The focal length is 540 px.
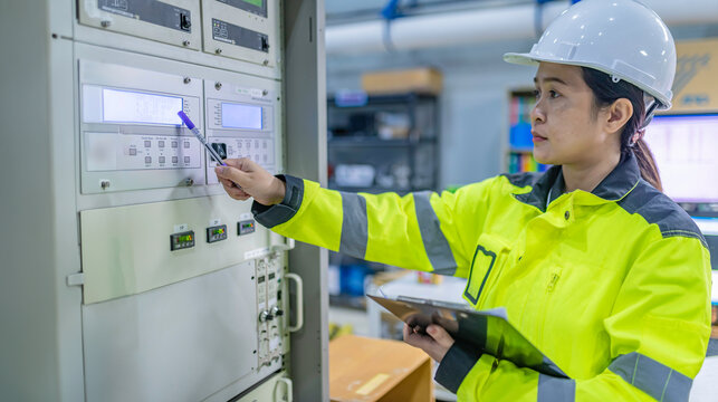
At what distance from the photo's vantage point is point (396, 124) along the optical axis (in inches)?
192

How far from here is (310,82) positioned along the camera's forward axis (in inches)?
57.1

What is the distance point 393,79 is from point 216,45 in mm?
3498

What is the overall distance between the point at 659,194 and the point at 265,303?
96 centimetres

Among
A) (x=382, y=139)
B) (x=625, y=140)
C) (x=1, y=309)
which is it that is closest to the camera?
(x=1, y=309)

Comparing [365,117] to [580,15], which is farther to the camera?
[365,117]

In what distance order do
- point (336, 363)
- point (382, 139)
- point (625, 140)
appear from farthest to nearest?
point (382, 139), point (336, 363), point (625, 140)

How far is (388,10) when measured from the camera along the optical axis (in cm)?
399

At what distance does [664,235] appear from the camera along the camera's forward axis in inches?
37.8

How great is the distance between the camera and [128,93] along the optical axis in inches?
39.5

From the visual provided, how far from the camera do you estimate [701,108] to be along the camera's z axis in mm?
3012

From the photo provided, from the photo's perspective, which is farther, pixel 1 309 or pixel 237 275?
pixel 237 275

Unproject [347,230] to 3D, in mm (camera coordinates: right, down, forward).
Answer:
(-27, 72, 1309)

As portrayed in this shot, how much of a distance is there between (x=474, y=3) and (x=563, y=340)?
385 centimetres

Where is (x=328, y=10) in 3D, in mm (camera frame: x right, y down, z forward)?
(-282, -1778, 5031)

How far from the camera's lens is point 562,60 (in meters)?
1.10

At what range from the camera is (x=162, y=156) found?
3.57ft

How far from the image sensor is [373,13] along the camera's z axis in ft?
15.6

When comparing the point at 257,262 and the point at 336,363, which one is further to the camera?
the point at 336,363

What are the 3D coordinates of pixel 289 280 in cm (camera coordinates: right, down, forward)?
(-20, 23, 156)

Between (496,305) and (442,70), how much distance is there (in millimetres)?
4221

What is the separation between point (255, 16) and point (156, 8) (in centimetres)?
33

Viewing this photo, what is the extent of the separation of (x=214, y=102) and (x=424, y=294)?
5.83ft
